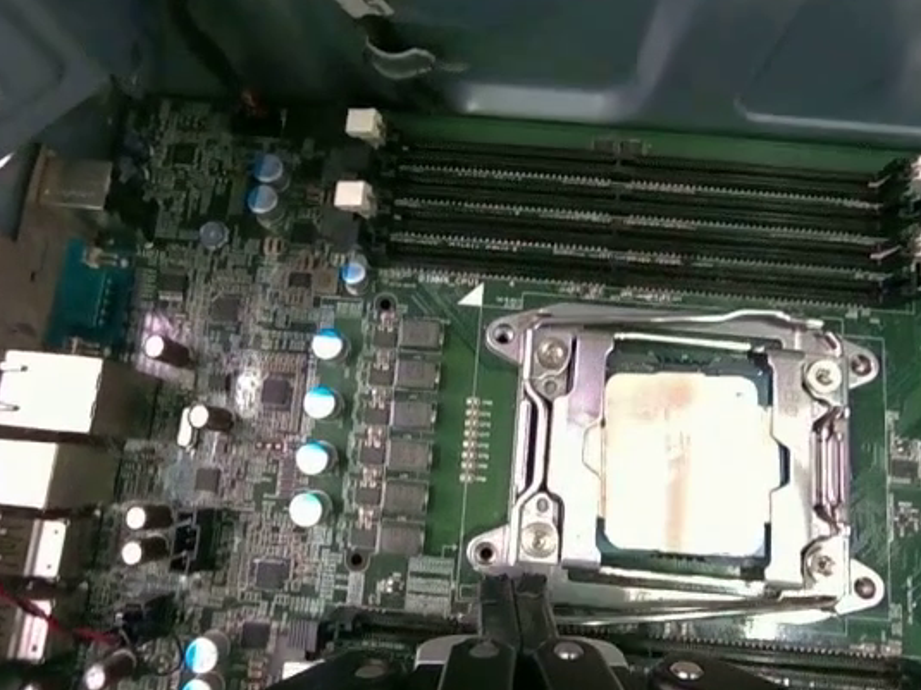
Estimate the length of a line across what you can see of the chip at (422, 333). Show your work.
Actual size ~ 1.1 cm
Edges: (398, 333), (441, 333)
Apparent size = 441 - 398 = 43 px
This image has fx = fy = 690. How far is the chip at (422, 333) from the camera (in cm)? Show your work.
Depth = focal length * actual size / apparent size = 690 * 1.1 / 43 = 17.7 cm
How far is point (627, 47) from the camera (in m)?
0.164
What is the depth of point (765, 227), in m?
0.185
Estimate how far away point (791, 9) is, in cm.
14.5
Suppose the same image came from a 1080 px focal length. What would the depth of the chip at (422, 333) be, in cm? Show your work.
Depth = focal length * actual size / apparent size = 1080 * 1.1 / 43 = 27.6 cm
